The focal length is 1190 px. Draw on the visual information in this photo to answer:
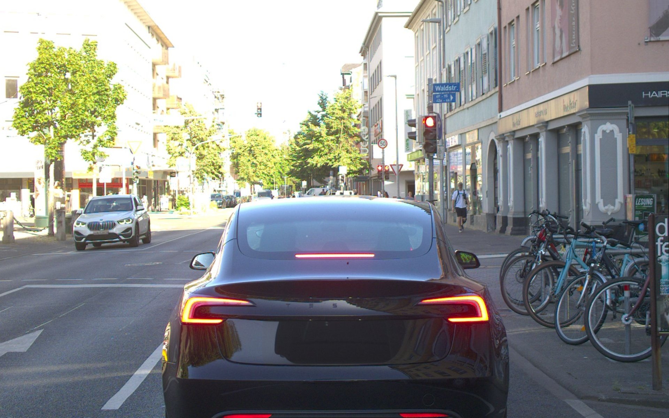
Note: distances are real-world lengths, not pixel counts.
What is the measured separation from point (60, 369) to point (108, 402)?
169 cm

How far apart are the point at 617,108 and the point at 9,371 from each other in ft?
64.0

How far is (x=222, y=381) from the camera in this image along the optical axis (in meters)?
5.74

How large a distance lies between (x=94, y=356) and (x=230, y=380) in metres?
5.54

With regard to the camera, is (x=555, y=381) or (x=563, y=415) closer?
(x=563, y=415)

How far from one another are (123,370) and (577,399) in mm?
3802

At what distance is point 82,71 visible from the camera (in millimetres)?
44450

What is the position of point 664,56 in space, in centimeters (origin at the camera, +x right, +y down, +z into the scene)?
(746, -330, 2679)

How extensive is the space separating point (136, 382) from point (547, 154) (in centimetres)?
2694

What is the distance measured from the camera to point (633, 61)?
27.0 m

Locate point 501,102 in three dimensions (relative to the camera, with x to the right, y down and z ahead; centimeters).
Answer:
(593, -357, 4189)

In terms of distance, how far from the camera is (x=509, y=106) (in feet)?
131

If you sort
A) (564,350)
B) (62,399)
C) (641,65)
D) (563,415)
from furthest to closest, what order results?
1. (641,65)
2. (564,350)
3. (62,399)
4. (563,415)

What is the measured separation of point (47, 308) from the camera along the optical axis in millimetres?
15697

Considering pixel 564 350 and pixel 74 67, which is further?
pixel 74 67

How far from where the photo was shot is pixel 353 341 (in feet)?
18.8

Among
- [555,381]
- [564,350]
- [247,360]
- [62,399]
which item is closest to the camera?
[247,360]

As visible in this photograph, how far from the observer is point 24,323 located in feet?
46.4

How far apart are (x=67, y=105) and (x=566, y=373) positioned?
36117mm

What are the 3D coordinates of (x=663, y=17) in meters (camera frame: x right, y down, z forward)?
(7.43, -4.17, 26.77)

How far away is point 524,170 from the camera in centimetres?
3726

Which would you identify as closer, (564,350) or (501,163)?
(564,350)

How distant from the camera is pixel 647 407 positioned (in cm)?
826
